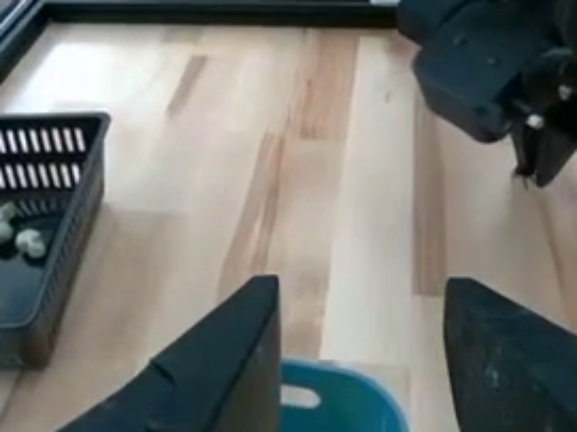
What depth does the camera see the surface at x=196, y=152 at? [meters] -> 0.455 meters
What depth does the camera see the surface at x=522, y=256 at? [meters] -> 0.373 meters
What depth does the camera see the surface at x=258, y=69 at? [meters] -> 0.523 meters
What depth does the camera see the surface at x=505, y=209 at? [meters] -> 0.400 meters
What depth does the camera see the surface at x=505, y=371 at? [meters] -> 0.081 meters
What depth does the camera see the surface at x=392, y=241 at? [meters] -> 0.387 meters
